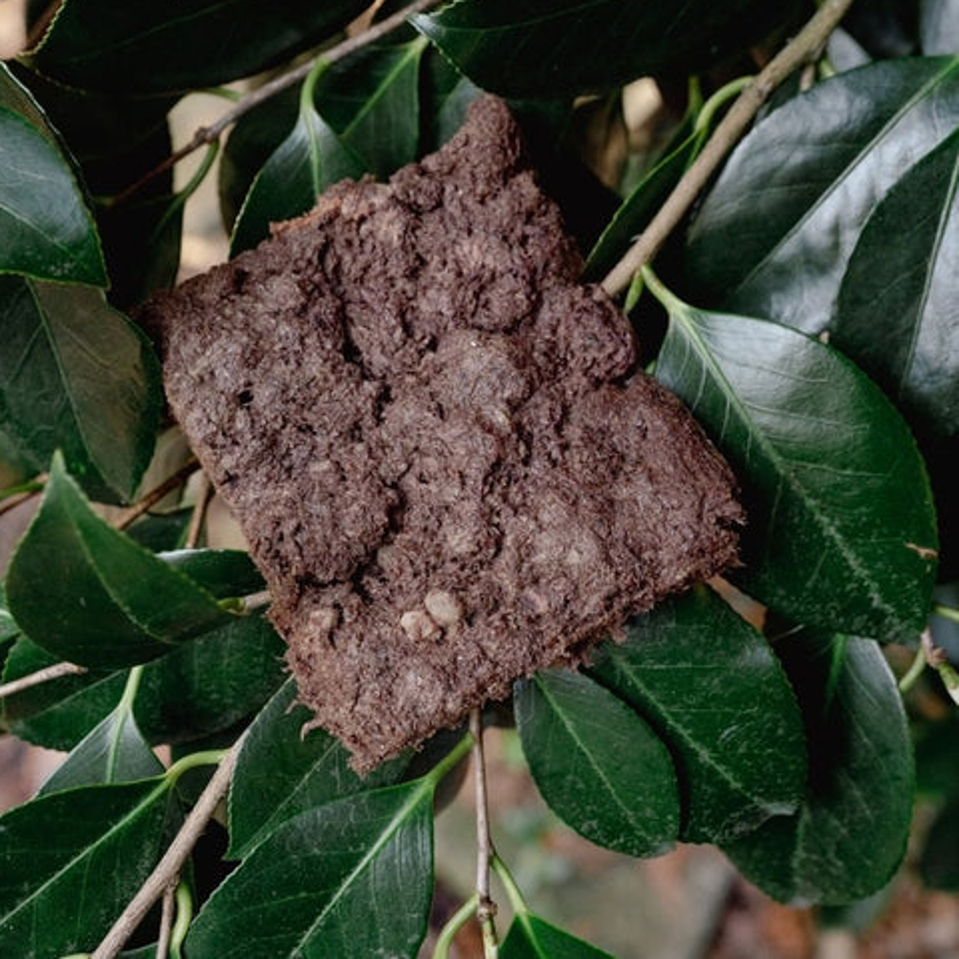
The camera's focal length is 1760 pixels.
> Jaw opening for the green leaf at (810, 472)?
roughly 1.9 inches
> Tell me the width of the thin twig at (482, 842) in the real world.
roughly 0.1 inches
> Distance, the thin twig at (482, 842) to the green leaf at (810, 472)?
roughly 4.1 inches
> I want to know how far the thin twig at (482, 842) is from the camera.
roughly 14.9 inches
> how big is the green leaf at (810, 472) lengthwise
roughly 3.4 inches
